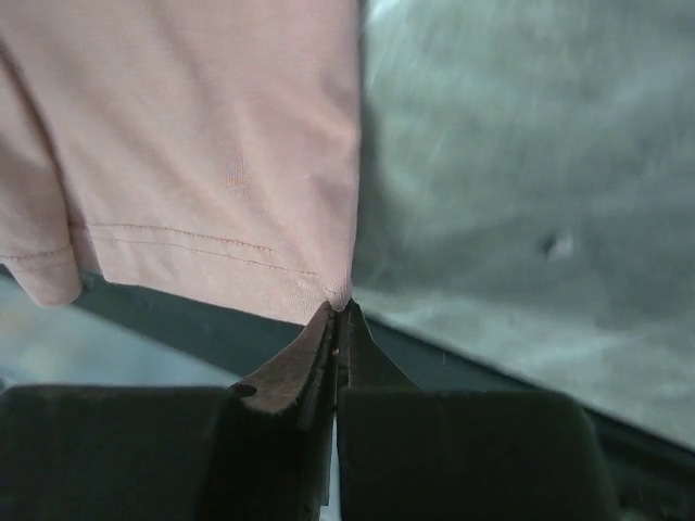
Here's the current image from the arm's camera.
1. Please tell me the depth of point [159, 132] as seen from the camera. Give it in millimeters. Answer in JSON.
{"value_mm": 145}
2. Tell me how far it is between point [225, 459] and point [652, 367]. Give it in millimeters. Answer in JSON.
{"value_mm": 168}
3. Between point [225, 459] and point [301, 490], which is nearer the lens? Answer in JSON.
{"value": "point [225, 459]"}
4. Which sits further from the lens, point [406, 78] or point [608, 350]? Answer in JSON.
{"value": "point [608, 350]"}
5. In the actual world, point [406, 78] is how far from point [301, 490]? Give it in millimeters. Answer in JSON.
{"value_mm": 92}
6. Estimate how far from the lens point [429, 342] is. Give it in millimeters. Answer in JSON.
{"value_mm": 187}
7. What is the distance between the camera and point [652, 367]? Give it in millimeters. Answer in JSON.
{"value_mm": 152}
